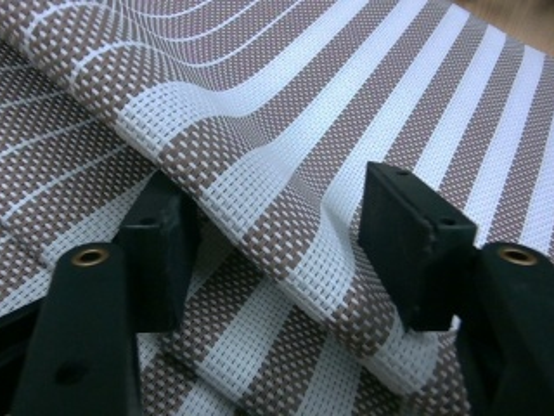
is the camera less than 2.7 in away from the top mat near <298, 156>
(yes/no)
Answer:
No
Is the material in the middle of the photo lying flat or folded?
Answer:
Folded
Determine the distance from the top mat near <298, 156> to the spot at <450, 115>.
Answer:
~3.3 in
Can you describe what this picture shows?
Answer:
A close-up of brown and white striped woven mats, with black gripper fingers on either side of a raised fold.
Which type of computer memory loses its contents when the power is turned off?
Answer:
RAM
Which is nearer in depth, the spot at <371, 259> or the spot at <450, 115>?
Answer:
The spot at <371, 259>
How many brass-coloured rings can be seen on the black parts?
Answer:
There are two brass-coloured rings.
